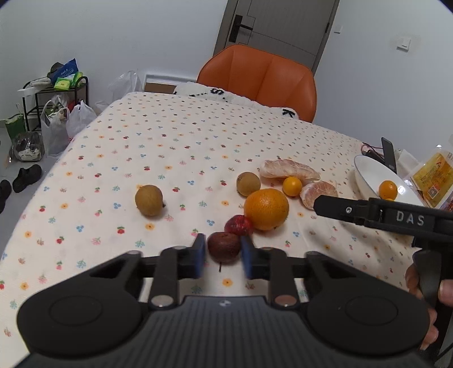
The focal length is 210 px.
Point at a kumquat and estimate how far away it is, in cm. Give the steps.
Position in the image: (292, 186)
Opposite edges: (282, 183), (301, 190)
Size in pixels = sqrt((301 - 282)**2 + (190 - 183)**2) = 20 px
True size ~ 2.5 cm
Depth = focal length * true size / size in pixels = 210 * 2.5 / 20 = 26.2 cm
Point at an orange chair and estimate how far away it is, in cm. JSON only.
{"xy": [260, 79], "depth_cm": 78.0}
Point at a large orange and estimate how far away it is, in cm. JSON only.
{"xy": [266, 209], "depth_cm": 17.8}
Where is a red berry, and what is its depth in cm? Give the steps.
Position in the image: (238, 225)
Opposite edges: (227, 221), (253, 229)
Size in pixels = sqrt((253 - 227)**2 + (229 - 221)**2) = 27 px
True size ~ 2.3 cm
Depth = focal length * true size / size in pixels = 210 * 2.3 / 27 = 17.9 cm
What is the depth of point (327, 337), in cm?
4.0
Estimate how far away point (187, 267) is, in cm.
9.8
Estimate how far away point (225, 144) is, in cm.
31.7
